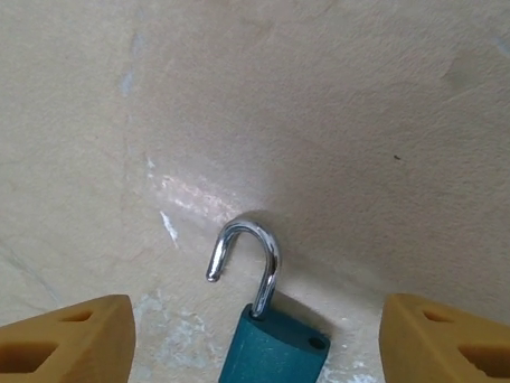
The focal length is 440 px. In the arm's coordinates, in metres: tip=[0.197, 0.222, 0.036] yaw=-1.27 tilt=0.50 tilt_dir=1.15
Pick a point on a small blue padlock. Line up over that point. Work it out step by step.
Small blue padlock: at (275, 357)
Where the gripper would land: (295, 269)
Offset right in the picture ≈ -0.002 m
Offset up in the picture ≈ -0.019 m
Picture right, in the arm's axes = (cos(yaw), sin(yaw)) = (cos(-1.27), sin(-1.27)) = (0.296, -0.955)
Picture up, in the arm's axes = (-sin(yaw), cos(yaw)) = (0.955, 0.296)
Move = offset right × picture right + offset up × picture up = -0.002 × (0.296, -0.955) + (-0.019) × (0.955, 0.296) = (-0.019, -0.004) m
Target = tip + move = (0.197, 0.222) + (-0.019, -0.004) = (0.178, 0.218) m
Length of the move = √((-0.019)² + (-0.004)²) = 0.019 m
Lined up before the move (within 0.02 m)? 0.019 < 0.02, so yes
